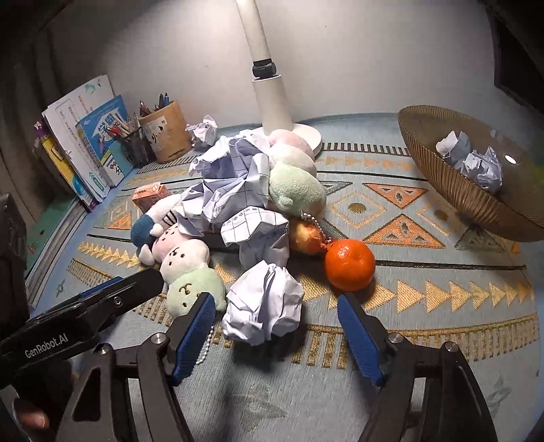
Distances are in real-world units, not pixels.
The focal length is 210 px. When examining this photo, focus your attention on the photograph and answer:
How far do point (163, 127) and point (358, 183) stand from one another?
374mm

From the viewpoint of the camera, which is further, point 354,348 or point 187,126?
point 187,126

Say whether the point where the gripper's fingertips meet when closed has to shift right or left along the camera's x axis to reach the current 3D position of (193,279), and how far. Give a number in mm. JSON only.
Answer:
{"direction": "left", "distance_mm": 64}

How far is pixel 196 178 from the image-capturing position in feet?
1.027

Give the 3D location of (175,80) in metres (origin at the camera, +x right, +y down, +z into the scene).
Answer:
(-0.215, -0.348, 0.315)

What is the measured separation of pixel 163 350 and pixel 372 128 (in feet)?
1.347

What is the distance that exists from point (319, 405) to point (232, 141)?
212 mm

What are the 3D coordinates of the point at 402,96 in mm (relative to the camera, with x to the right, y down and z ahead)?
(227, -258, 254)

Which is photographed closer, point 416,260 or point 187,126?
point 416,260

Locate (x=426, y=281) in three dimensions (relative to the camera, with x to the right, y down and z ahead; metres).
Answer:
(0.127, 0.033, 0.140)

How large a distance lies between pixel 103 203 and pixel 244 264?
465 millimetres

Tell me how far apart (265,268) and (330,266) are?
0.047 meters

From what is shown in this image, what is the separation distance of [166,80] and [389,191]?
489mm

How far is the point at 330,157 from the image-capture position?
27.3 cm

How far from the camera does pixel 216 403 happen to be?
114 millimetres

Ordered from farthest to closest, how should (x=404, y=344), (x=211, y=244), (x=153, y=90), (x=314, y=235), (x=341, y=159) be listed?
(x=153, y=90), (x=341, y=159), (x=211, y=244), (x=314, y=235), (x=404, y=344)

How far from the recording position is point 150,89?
33.0 centimetres

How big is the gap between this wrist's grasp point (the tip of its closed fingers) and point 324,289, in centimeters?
4.8

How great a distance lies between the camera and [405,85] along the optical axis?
235 millimetres

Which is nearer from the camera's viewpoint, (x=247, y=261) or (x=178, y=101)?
(x=247, y=261)

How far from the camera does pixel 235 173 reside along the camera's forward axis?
6.74 inches

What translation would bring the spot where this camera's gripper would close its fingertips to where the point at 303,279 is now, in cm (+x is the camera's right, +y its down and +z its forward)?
(2.2, -0.5, 3.9)

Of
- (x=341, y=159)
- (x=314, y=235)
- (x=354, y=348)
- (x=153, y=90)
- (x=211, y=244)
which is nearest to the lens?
(x=354, y=348)

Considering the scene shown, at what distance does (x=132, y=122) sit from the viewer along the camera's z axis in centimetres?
34.3

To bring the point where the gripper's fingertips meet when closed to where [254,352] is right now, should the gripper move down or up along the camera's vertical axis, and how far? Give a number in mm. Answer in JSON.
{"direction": "down", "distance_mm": 45}

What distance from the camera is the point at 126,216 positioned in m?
0.299

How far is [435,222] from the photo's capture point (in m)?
0.172
